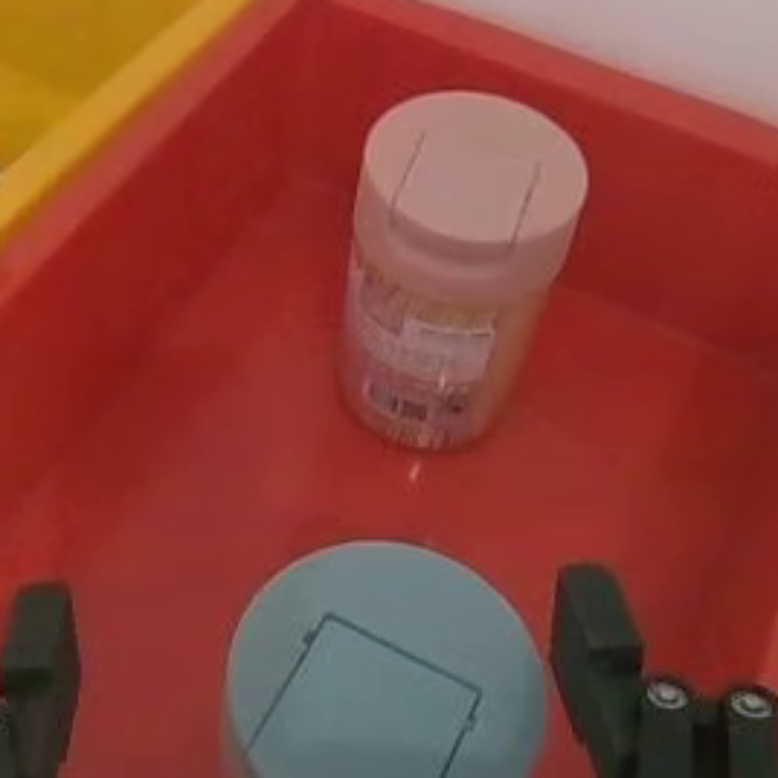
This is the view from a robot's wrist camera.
What is the Euclidean distance between the translucent pink-capped jar at pixel (454, 262) and the round grey-blue lidded tub at pixel (381, 727), in centimeters? Answer: 10.9 cm.
Can I get the width of the translucent pink-capped jar, in centimeters? Answer: 4.6 cm.
How long is the translucent pink-capped jar from one end to the other, in centimeters? Answer: 9.0 cm.
The translucent pink-capped jar is how far from the camera, in centimeters? Answer: 24.4 cm.
i need the depth for the round grey-blue lidded tub
Give it in centimeters. Answer: 16.9 cm.
